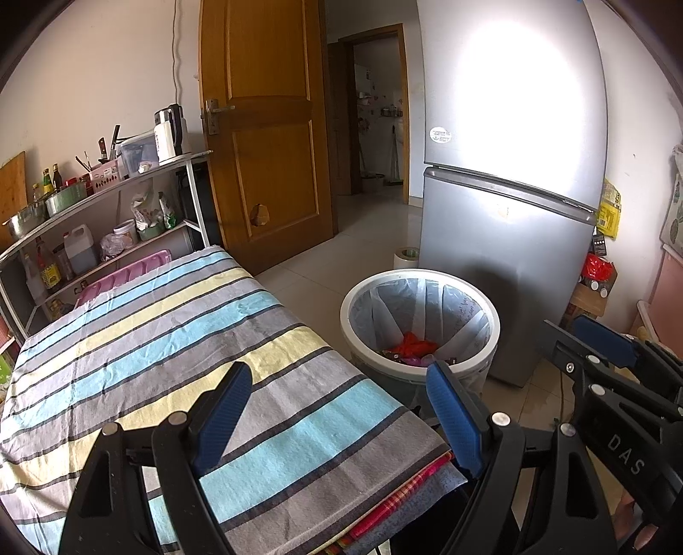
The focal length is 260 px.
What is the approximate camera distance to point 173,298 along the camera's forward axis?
1.202 feet

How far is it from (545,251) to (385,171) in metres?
3.29

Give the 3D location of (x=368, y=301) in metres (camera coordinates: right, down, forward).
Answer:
(0.053, 0.013, 0.453)

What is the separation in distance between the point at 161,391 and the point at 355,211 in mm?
2309

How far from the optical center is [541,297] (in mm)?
527

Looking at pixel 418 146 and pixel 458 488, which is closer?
pixel 458 488

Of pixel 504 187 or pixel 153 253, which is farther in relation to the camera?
pixel 153 253

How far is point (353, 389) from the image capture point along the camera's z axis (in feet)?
0.74

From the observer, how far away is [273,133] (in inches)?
45.93

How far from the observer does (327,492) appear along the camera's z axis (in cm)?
14.5

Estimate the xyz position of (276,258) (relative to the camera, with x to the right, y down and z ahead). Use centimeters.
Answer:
(-35.4, -20.5, 150.3)

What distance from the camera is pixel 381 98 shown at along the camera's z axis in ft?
9.18

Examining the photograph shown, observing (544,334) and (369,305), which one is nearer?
(544,334)

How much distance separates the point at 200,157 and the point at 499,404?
5.030 ft

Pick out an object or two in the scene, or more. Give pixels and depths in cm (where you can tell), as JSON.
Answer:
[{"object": "striped tablecloth", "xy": [150, 342], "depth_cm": 28.2}, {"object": "metal shelf", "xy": [196, 197]}, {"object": "wooden door", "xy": [264, 128], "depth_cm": 111.5}, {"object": "white trash bin", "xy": [490, 315], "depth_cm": 35.0}, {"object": "silver fridge", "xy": [512, 192], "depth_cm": 48.3}]

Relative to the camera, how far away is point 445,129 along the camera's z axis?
52.7 centimetres

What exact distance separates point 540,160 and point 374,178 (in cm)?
289.8

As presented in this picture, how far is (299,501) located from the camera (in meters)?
0.14
